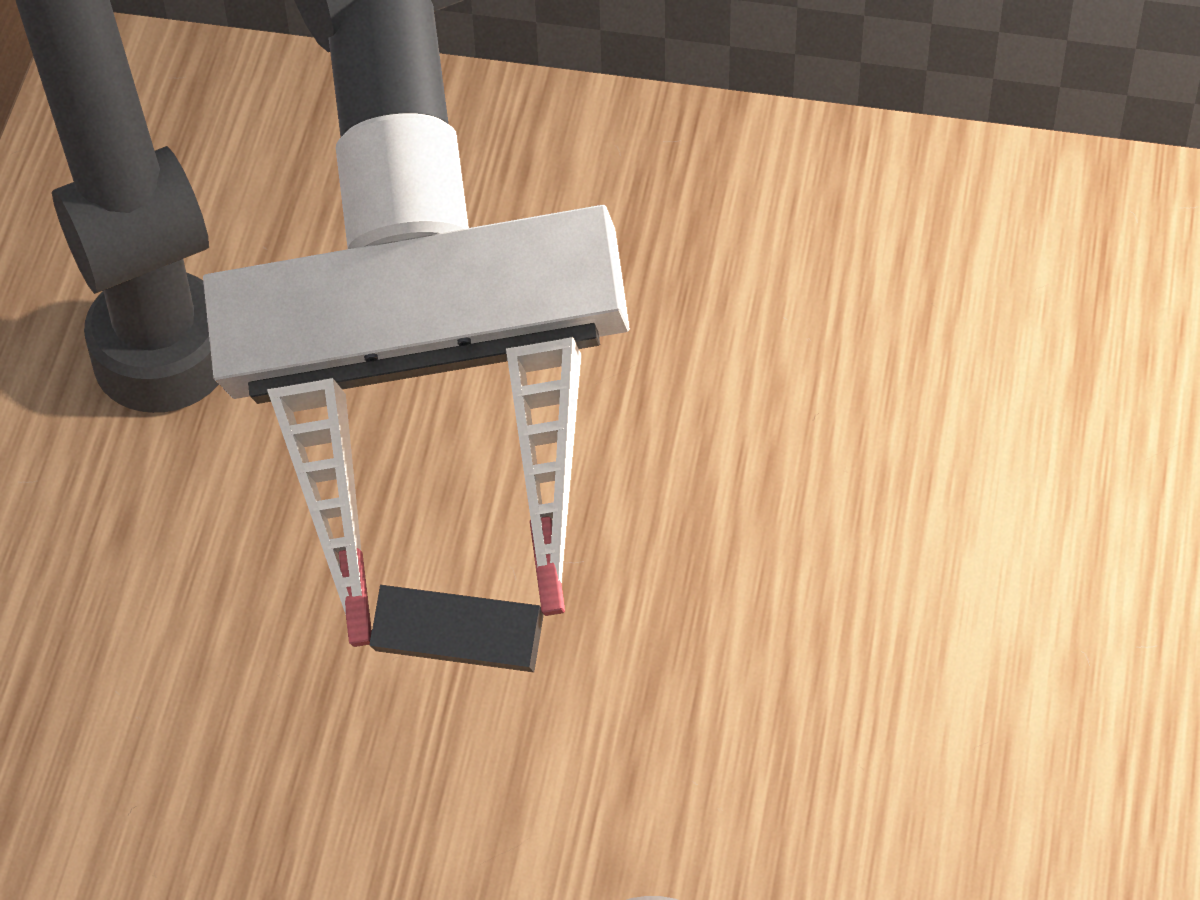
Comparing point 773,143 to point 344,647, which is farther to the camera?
point 773,143

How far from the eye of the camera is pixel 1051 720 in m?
1.316

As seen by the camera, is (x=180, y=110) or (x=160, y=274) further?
(x=180, y=110)

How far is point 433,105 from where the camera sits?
1069 millimetres

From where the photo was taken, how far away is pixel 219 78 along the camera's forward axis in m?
1.556

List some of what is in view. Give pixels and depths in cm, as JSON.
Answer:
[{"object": "block", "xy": [457, 628], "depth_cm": 102.3}]

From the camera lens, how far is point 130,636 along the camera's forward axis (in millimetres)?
1352

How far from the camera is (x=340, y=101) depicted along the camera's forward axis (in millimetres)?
1074

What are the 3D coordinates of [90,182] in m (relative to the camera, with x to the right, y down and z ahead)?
(-0.230, -0.121, 1.322)

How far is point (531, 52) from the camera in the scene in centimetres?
154.9

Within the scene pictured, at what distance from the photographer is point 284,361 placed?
1048 mm

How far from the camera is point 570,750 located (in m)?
1.312

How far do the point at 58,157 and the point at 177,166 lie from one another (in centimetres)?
20.4

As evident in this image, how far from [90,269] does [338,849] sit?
287mm

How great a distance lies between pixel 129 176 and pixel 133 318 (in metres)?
0.089

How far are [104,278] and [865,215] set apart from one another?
39.4 centimetres

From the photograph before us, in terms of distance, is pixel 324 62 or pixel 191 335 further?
pixel 324 62

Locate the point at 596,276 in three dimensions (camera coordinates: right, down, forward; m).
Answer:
(-0.001, -0.062, 1.040)
